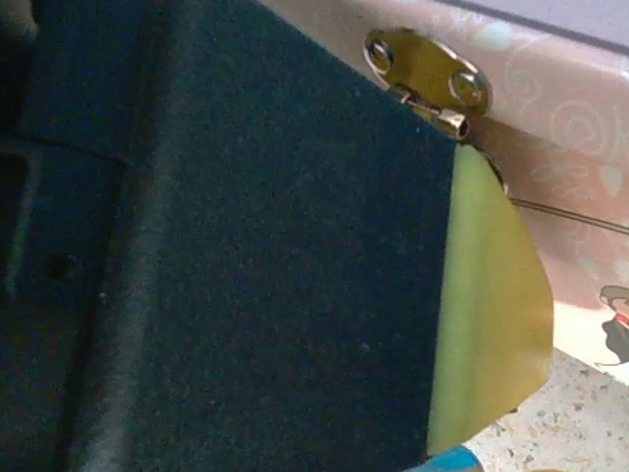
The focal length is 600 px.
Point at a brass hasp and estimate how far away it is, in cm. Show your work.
Pixel: (429, 70)
Opposite edges: (371, 30), (479, 116)
Size in pixels = sqrt((479 - 371)^2 + (116 - 30)^2) = 138 px
True size ≈ 2.0 cm
Depth = focal length * true size / size in pixels = 600 * 2.0 / 138 = 8.7 cm
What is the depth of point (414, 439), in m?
0.063
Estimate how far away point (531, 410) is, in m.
0.179
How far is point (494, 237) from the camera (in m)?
0.070
